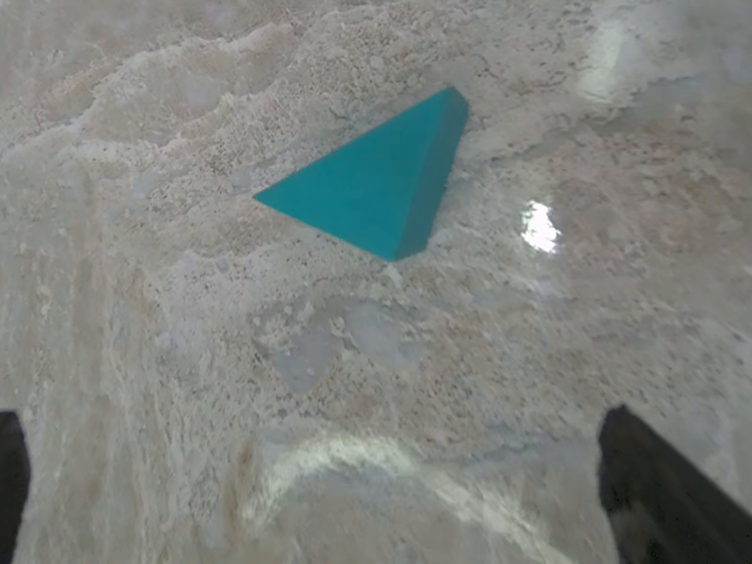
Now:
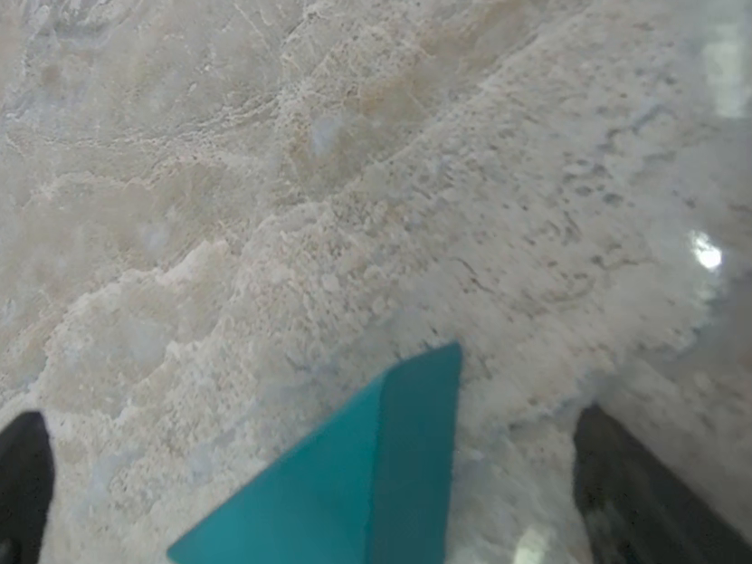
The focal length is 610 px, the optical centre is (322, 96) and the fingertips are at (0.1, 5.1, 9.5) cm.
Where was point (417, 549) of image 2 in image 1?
[423, 222]
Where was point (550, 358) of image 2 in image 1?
[528, 119]
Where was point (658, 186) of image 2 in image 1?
[620, 25]
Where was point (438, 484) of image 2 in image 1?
[439, 188]
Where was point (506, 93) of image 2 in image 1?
out of view
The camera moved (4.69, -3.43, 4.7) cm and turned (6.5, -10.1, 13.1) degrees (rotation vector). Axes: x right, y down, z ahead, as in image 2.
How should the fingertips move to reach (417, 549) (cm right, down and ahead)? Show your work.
Same point in image 1: (423, 222)
Lens distortion: small
Without the rotation = (423, 222) rotated by (-6.5, 10.1, -13.1) degrees = (579, 263)
Parallax in y = 263 - 549 = -286 px
Pixels from centre = 263 - 96 = 167 px
Depth = (focal length × move down - pixels from centre × move ahead) / parallax = (610 × (-3.43) - 167 × 4.7) / (-286) = (-2092.3 - 784.9) / (-286) = -2877.2 / (-286) = 10.1 cm
Right of the camera ≈ 1.6 cm
Down from the camera ≈ 7.0 cm
From the fingertips = (right, down, depth) - fingertips = (1.6, 7.0, 10.1) - (0.1, 5.1, 9.5) = (1.5, 1.9, 0.6) cm
Is that point where the fingertips would close? no
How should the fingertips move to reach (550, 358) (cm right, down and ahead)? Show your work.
Same point in image 1: (528, 119)
Lens distortion: small
Without the rotation = (528, 119) rotated by (-6.5, 10.1, -13.1) degrees = (666, 128)
Parallax in y = 128 - 358 = -230 px
Pixels from centre = 128 - 96 = 32 px
Depth = (focal length × move down - pixels from centre × move ahead) / parallax = (610 × (-3.43) - 32 × 4.7) / (-230) = (-2092.3 - 150.4) / (-230) = -2242.7 / (-230) = 9.8 cm
Right of the camera ≈ 3.7 cm
Down from the camera ≈ 3.9 cm
From the fingertips = (right, down, depth) - fingertips = (3.7, 3.9, 9.8) - (0.1, 5.1, 9.5) = (3.6, -1.2, 0.3) cm
Is that point where the fingertips would close? maybe
